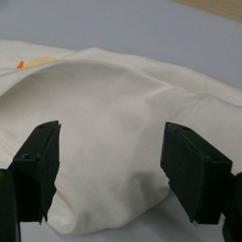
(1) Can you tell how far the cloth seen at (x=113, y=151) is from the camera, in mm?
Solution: I'd say 180 mm.
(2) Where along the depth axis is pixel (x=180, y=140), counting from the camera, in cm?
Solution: Maybe 8.8 cm.
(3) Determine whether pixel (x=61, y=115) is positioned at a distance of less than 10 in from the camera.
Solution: Yes
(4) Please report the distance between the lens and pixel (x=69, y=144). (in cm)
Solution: Depth: 18.1 cm.
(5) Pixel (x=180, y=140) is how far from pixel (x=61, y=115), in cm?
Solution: Looks like 12.6 cm.
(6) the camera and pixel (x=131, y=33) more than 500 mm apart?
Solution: No
